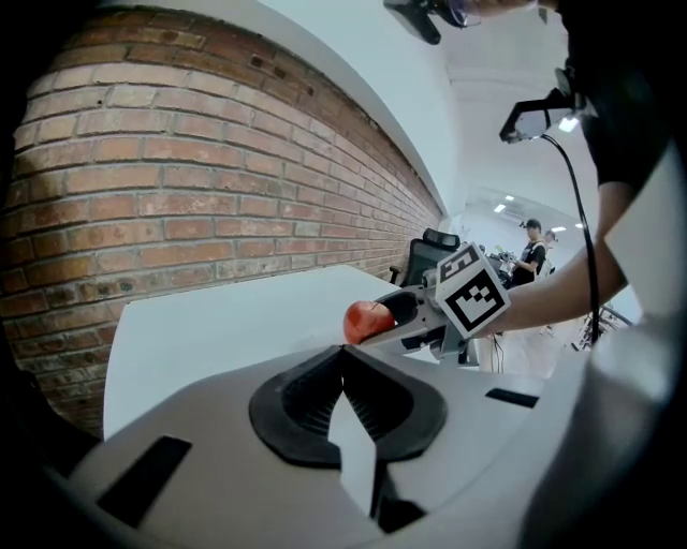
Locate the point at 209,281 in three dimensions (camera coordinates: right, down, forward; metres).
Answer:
(-0.342, 0.023, 0.349)

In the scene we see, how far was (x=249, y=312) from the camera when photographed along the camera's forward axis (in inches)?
12.56

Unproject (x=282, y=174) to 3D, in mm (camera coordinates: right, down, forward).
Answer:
(-170, -279, 403)

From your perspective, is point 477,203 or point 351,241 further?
point 477,203

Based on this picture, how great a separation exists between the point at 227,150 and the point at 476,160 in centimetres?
361.1

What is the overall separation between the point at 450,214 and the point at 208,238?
324.0 cm

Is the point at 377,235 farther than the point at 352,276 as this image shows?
Yes

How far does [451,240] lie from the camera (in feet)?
4.284

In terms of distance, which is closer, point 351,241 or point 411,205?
point 351,241

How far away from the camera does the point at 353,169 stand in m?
0.605

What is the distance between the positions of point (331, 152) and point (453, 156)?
1878 millimetres

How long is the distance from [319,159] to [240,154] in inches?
10.03

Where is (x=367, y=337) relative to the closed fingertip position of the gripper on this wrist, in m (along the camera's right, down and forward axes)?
(0.024, 0.032, 0.094)

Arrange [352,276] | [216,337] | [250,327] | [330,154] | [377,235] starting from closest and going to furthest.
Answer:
[216,337] → [250,327] → [330,154] → [352,276] → [377,235]

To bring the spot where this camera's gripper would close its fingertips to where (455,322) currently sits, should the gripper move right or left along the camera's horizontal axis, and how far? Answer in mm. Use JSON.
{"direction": "right", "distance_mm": 100}

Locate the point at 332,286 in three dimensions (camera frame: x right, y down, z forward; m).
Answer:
(-0.035, 0.047, 0.523)

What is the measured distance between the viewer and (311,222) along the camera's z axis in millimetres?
547

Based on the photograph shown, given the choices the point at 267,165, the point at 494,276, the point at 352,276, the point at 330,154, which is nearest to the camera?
the point at 494,276

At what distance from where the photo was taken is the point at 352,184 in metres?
0.632

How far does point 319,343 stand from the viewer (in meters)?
0.288

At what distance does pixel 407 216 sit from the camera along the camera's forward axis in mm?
1236

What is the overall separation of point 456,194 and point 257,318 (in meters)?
3.312

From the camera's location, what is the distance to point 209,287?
0.354 m

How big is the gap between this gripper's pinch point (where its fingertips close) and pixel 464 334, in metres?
0.113

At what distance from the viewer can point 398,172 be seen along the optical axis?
0.891m

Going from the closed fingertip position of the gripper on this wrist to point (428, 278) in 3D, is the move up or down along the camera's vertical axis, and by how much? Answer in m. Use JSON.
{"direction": "up", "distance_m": 0.046}

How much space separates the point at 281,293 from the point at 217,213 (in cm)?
25.9
